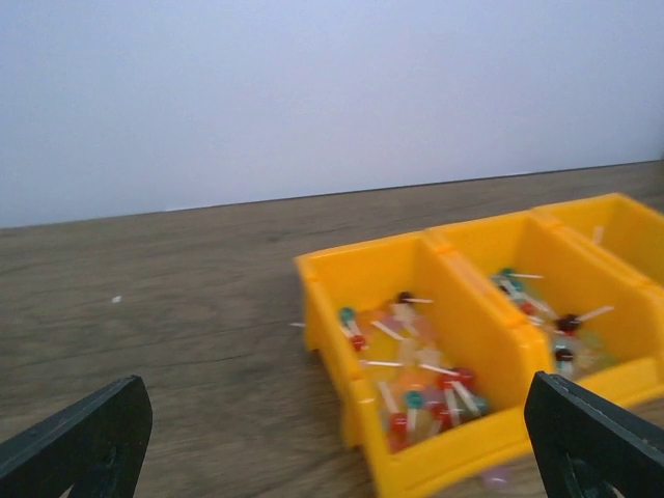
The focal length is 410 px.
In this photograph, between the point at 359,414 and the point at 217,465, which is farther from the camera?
the point at 217,465

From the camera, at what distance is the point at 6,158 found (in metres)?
0.471

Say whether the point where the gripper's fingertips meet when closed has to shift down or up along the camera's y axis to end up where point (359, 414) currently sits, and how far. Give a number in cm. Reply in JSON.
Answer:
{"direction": "down", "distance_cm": 5.6}

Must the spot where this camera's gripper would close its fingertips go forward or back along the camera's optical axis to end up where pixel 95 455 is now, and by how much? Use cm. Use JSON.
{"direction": "back", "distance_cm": 2.0}

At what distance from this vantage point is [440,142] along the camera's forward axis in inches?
24.03

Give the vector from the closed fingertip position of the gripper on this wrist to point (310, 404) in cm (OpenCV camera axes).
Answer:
(-2.0, 8.0, 21.1)

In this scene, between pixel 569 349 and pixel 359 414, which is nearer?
pixel 359 414

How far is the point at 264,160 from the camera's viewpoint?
554mm

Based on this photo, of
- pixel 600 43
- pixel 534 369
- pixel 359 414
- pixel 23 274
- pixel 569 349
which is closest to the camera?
pixel 359 414

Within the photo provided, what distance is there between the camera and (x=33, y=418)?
0.291 meters

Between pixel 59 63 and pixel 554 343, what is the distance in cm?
56.5

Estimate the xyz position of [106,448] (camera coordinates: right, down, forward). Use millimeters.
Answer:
(-45, 38, 78)

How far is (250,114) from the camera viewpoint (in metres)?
0.514

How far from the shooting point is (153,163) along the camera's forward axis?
51.8 cm

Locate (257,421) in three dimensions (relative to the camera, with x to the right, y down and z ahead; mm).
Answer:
(-57, 123, 294)

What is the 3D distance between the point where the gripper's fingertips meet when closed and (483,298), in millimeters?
221

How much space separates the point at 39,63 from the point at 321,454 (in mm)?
479

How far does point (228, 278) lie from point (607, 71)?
639 millimetres

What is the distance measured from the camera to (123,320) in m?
0.371

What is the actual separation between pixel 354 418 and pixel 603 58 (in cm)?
65.4

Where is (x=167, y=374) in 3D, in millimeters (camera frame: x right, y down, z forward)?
(-136, 98, 325)

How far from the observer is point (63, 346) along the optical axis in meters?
0.346

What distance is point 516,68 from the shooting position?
1.880 feet

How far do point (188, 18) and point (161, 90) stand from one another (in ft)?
0.282

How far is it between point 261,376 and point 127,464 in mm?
248

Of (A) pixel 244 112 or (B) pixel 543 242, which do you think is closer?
(B) pixel 543 242

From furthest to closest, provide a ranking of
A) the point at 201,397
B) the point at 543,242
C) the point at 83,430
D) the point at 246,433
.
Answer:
the point at 543,242 > the point at 201,397 > the point at 246,433 > the point at 83,430
